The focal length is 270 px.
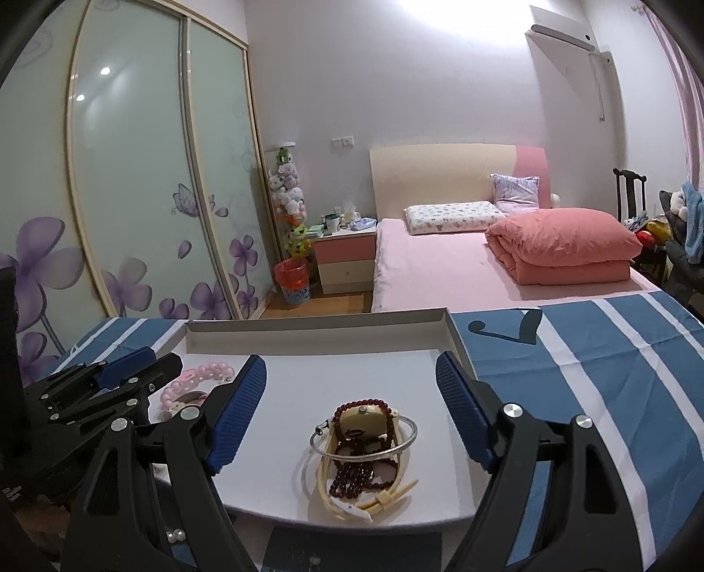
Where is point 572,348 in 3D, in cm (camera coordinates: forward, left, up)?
(21.3, -23.6, -6.7)

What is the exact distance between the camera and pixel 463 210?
1.655 meters

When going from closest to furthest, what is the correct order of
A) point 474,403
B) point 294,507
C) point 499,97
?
1. point 474,403
2. point 294,507
3. point 499,97

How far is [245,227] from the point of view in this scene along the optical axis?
1.792 meters

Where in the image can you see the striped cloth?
[593,374]

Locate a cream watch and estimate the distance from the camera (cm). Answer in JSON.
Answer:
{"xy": [361, 424], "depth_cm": 15.9}

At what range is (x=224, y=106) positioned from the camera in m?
1.444

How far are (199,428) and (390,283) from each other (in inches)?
42.59

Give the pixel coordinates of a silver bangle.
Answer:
(364,449)

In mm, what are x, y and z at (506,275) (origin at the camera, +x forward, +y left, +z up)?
(1022, -657, 42)

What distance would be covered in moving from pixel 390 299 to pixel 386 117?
5.054ft

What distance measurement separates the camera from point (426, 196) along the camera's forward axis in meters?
1.916

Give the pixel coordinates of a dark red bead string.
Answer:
(356, 478)

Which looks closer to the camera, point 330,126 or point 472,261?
point 472,261

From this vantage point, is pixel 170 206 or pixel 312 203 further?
pixel 312 203

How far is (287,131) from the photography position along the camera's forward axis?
6.229ft

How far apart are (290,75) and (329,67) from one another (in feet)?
1.077

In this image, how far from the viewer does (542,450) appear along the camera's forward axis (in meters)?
0.055

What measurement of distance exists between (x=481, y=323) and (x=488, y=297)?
27.90 inches

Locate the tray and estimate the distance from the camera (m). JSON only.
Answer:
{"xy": [317, 327], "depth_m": 0.290}

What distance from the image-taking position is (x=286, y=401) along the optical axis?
0.226 meters

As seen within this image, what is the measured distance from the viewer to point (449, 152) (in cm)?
176.9
